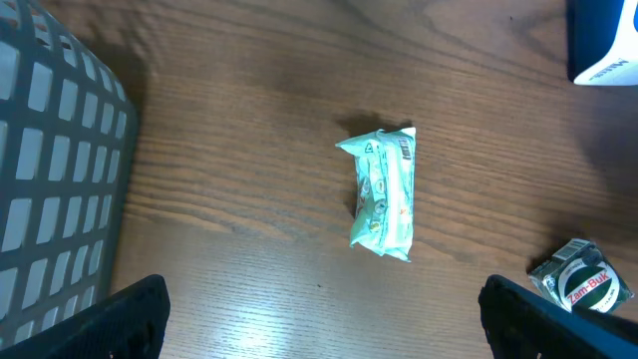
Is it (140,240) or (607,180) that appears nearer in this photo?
(140,240)

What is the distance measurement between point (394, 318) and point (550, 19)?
354 millimetres

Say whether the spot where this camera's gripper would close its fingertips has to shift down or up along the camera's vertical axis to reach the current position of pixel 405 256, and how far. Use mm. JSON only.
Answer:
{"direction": "down", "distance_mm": 37}

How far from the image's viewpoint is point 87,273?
0.801 feet

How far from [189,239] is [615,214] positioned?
0.43 m

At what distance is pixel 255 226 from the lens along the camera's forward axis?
0.31 metres

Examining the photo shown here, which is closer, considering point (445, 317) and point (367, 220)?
point (367, 220)

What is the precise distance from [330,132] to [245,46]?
0.397 feet

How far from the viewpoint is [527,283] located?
1.067 feet

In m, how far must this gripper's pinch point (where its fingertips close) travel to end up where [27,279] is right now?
0.18

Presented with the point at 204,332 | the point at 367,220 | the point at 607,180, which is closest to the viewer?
the point at 367,220

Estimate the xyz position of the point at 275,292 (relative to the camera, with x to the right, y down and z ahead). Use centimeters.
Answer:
(-4.4, 10.8, 31.2)

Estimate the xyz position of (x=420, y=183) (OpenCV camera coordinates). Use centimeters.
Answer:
(9.9, 0.4, 32.5)

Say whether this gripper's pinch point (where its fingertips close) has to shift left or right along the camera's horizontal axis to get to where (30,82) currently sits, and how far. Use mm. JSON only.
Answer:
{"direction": "left", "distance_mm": 141}

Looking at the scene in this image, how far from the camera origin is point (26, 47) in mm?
152

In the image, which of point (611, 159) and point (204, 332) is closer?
point (204, 332)

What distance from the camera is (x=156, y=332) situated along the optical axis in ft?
0.30

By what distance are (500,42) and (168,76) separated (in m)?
0.34

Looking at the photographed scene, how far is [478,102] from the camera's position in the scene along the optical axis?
333 millimetres

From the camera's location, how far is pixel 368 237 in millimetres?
277

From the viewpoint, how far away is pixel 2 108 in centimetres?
14.2

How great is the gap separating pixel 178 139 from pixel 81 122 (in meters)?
0.11

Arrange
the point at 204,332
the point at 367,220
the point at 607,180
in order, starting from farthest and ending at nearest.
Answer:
the point at 607,180 → the point at 204,332 → the point at 367,220

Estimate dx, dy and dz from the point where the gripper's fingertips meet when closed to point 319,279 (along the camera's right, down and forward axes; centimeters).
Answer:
(-0.1, 6.3, 22.0)

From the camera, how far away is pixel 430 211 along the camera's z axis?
0.32 meters

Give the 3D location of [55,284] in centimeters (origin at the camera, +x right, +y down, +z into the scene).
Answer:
(-16.8, 6.6, 20.2)

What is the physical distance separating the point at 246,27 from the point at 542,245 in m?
0.37
